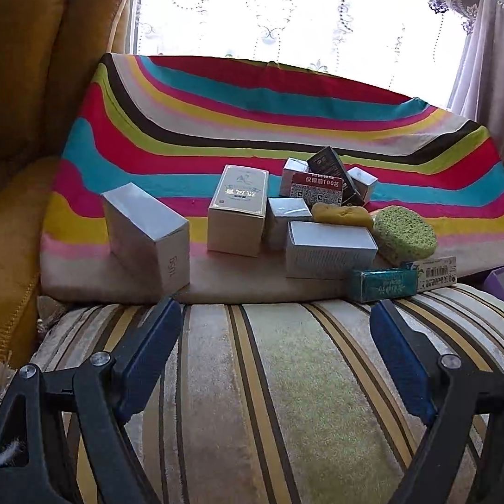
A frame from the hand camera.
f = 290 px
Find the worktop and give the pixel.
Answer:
Worktop not visible.
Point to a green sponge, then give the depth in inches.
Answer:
(406, 235), 11.0 inches
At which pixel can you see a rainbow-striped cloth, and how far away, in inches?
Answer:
(326, 121), 27.6 inches
